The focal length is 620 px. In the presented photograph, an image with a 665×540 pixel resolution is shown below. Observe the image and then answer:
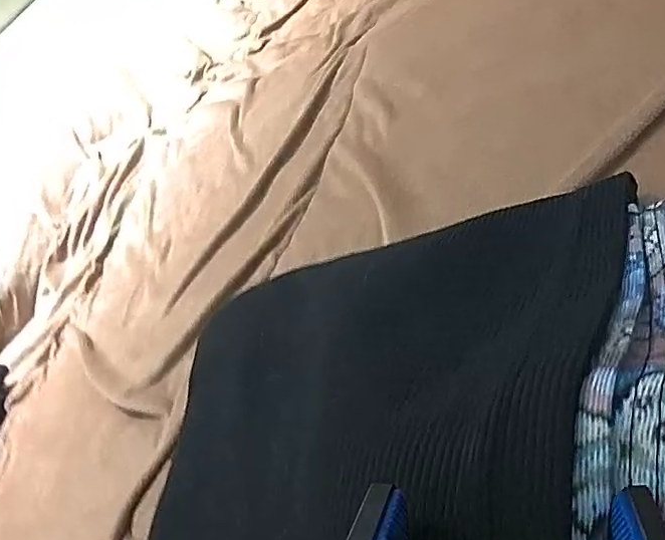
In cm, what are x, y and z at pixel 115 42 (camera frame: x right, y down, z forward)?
(-41.2, -40.5, 104.5)

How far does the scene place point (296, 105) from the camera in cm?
53.3

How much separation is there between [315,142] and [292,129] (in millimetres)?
43

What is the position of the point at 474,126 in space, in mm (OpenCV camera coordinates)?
(75, -80, 339)

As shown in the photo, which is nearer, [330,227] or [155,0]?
[330,227]

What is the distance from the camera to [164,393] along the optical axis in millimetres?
408

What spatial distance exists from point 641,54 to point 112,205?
2.164 ft

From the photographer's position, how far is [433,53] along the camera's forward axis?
420 millimetres

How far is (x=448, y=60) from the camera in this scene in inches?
15.77

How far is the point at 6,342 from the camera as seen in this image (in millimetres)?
803

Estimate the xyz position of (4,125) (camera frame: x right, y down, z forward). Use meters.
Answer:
(-0.715, -0.313, 1.190)

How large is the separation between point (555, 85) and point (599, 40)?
0.04 m

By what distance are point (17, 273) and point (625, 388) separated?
32.67 inches

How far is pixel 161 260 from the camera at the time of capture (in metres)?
0.56

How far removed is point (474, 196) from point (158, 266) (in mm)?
343

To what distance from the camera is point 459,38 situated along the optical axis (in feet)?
1.34

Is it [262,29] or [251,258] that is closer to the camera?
[251,258]

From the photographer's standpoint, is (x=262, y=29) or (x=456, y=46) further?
(x=262, y=29)

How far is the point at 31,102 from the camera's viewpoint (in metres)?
1.24

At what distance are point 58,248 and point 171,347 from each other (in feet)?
1.45

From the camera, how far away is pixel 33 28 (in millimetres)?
1248

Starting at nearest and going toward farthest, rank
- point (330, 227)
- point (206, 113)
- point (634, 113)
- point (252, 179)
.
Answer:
1. point (634, 113)
2. point (330, 227)
3. point (252, 179)
4. point (206, 113)

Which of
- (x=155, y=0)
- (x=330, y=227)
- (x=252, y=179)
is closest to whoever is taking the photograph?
(x=330, y=227)
